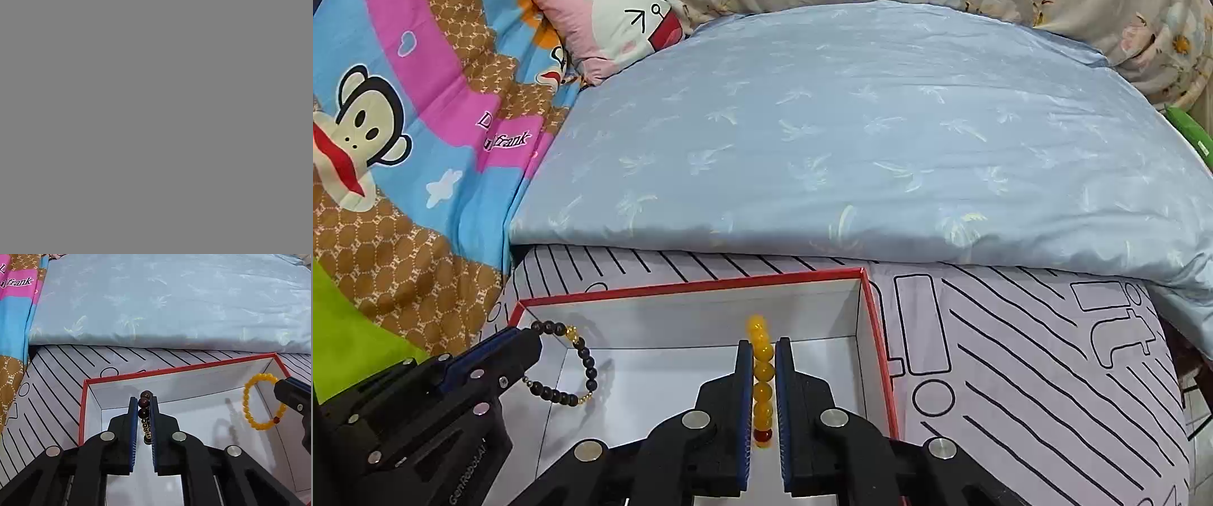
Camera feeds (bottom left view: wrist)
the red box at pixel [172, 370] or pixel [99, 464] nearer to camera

pixel [99, 464]

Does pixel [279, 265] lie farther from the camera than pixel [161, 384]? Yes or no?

yes

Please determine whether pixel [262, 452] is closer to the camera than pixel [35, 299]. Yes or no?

yes

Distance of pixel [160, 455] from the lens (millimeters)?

72mm

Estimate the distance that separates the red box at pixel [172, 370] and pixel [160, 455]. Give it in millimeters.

113mm

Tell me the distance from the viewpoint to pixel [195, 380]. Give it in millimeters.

192mm

